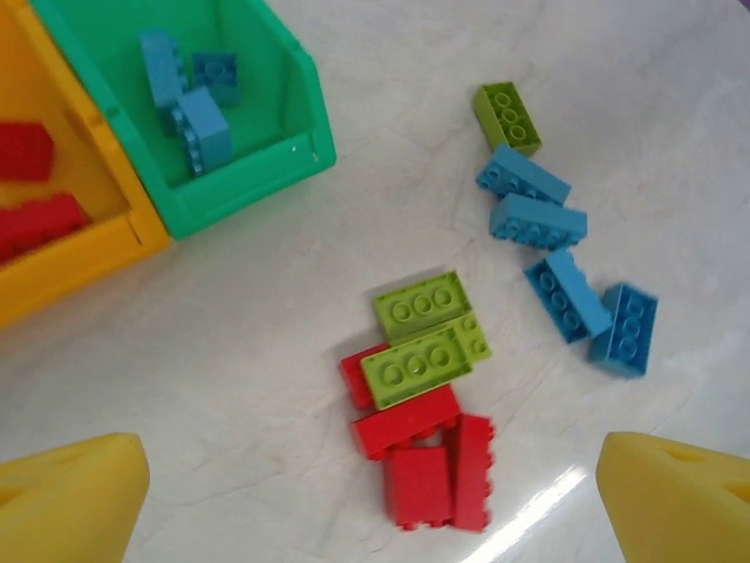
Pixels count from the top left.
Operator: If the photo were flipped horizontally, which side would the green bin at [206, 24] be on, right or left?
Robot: right
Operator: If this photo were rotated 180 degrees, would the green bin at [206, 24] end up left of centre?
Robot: no
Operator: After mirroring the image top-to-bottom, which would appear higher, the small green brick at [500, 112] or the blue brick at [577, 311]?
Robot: the blue brick
